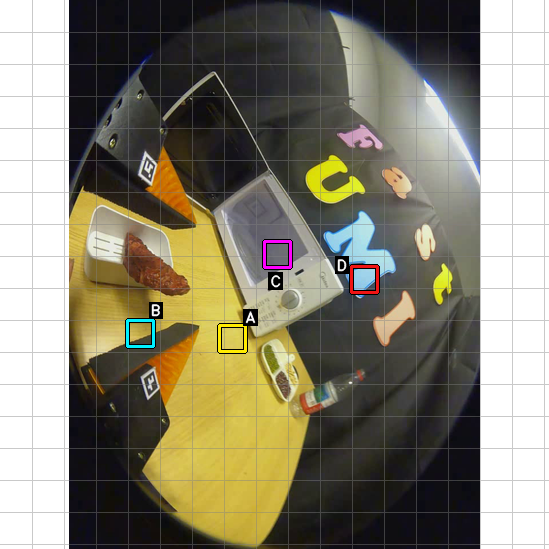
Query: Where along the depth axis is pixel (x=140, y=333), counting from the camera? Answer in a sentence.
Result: It's 13.6 cm away.
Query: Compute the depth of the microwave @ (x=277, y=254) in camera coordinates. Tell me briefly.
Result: Roughly 42.0 cm from the viewpoint.
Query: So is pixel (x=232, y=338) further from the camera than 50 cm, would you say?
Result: nope
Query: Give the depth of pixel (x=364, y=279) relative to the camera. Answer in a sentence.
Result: Pixel (x=364, y=279) sits about 74.0 cm away.
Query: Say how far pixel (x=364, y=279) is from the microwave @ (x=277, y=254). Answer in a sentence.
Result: It's about 55.8 cm.
